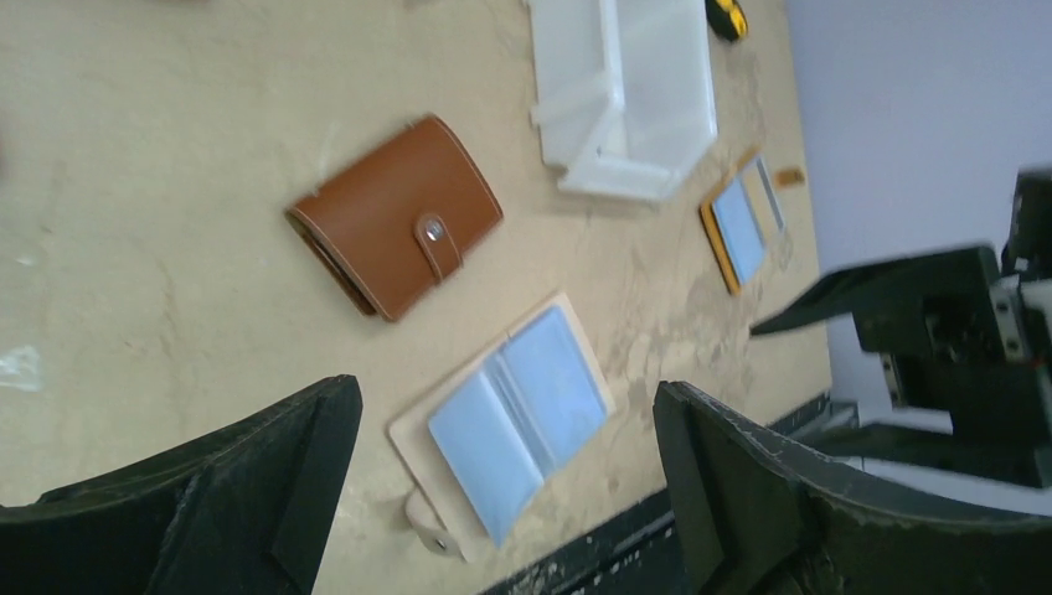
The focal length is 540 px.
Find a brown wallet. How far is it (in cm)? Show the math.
Pixel: (392, 222)
Edge pixels: (359, 161), (449, 275)
Size in the image = √((449 - 359)² + (275 - 161)²) = 145 px
Physical size ≈ 7.8 cm
Distance from the camera = focal length · physical size / size in the image = 540 · 7.8 / 145 = 29.0 cm
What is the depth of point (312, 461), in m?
0.116
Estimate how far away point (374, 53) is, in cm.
30.6
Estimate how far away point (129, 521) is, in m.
0.063
